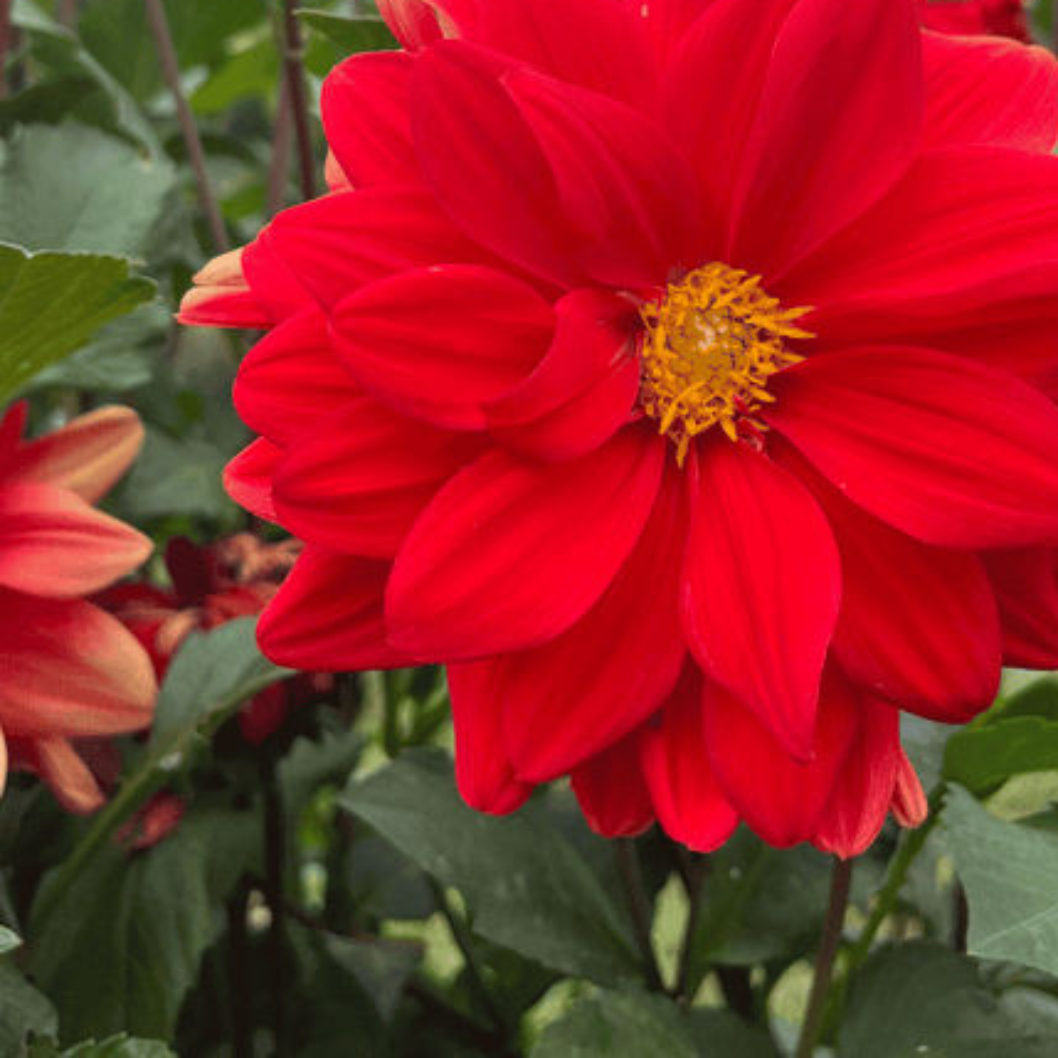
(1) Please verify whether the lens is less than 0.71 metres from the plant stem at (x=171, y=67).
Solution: yes
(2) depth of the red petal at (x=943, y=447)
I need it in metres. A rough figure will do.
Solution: I'd say 0.20 metres.
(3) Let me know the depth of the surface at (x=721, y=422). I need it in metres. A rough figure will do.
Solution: It's roughly 0.22 metres from the lens.
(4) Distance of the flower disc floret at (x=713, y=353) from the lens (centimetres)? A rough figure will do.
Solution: 22 centimetres or so.
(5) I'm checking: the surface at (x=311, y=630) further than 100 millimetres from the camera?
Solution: yes
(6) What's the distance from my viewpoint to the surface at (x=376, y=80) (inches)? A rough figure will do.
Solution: It's about 8 inches away.
